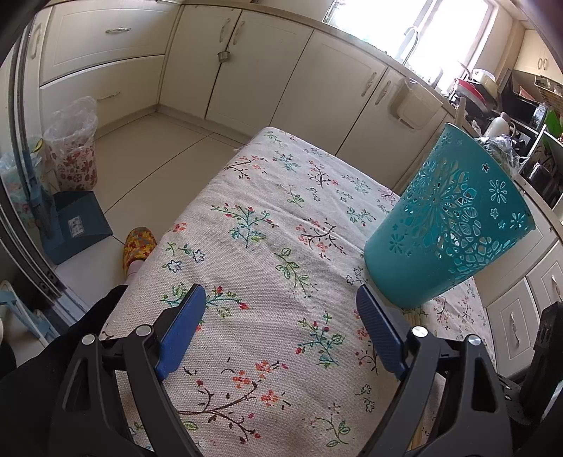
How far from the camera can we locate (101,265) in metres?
0.456

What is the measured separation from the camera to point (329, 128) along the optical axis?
3.128 feet

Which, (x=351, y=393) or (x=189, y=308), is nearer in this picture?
(x=189, y=308)

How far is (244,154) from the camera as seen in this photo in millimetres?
248

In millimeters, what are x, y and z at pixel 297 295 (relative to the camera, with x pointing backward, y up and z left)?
(-152, -49, -13)

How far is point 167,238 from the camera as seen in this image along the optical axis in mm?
139

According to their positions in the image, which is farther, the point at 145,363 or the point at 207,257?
the point at 207,257

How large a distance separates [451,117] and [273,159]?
105.4 cm

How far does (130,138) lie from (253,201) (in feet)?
3.491

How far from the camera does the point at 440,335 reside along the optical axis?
17.9 cm

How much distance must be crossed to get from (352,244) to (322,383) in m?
0.145

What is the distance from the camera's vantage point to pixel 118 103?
721mm

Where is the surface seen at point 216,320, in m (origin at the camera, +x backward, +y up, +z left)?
(-0.117, -0.055, 0.038)

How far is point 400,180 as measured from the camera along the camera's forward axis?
1.006m

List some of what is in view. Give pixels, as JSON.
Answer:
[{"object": "blue dustpan", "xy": [77, 225]}, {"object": "lined floral bin", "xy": [74, 151]}]

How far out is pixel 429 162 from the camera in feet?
0.492

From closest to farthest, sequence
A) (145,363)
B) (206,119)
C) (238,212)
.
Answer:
(145,363) → (238,212) → (206,119)

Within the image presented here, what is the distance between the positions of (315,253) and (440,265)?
0.110 metres
